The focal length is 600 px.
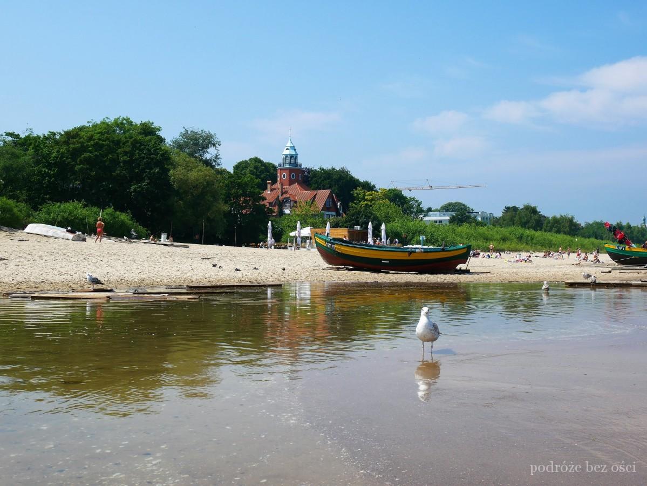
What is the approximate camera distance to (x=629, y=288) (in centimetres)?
2512

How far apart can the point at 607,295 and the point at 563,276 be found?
41.5 feet

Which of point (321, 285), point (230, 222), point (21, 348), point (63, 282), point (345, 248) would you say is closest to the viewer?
point (21, 348)

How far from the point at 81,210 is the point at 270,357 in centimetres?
3701

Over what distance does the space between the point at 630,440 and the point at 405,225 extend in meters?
74.4

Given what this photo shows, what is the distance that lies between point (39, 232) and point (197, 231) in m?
34.8

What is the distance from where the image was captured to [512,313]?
1578 cm

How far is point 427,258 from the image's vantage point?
3272 cm

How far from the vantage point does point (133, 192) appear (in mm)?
56812

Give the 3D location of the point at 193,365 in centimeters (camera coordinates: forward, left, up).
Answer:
(844, 183, -172)

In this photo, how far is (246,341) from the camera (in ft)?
35.1

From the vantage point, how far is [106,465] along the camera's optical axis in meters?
4.78

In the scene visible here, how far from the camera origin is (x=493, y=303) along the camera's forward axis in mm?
18375

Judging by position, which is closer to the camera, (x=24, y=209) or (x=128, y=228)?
(x=24, y=209)

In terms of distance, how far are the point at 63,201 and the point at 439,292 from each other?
140 ft

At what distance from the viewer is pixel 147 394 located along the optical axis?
689 cm

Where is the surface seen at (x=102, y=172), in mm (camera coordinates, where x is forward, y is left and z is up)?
(56312, 20695, 6603)

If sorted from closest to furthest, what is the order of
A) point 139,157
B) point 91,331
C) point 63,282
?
point 91,331, point 63,282, point 139,157

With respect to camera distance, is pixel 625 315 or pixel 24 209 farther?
pixel 24 209

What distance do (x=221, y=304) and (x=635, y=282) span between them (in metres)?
19.4

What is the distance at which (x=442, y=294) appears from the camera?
21641mm

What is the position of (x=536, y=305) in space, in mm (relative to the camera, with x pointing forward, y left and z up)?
(17875, -6344, -1855)

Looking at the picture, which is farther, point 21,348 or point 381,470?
point 21,348
